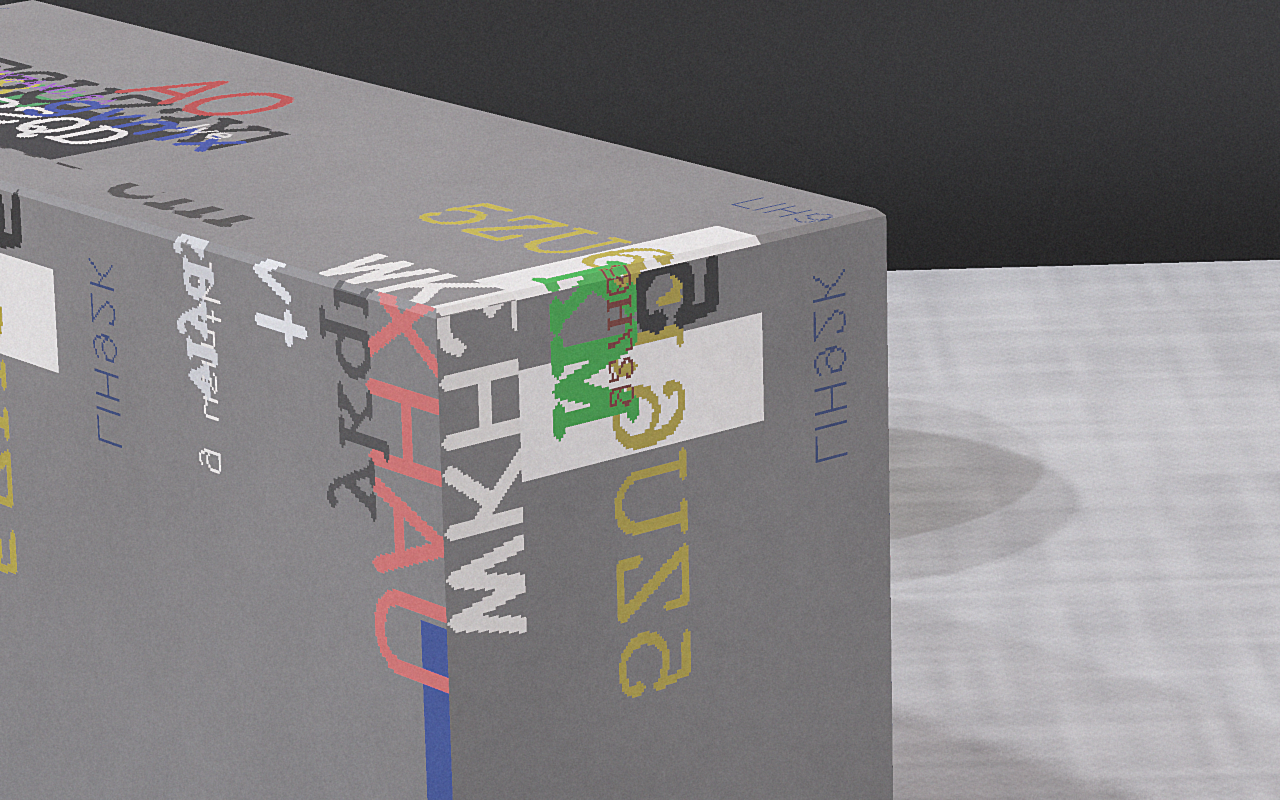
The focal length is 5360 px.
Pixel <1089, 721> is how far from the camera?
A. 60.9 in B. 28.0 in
B. 28.0 in
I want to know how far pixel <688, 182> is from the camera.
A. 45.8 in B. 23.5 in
B. 23.5 in
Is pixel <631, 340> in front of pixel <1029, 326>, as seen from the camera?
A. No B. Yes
B. Yes
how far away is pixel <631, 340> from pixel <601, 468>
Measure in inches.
0.5 in.
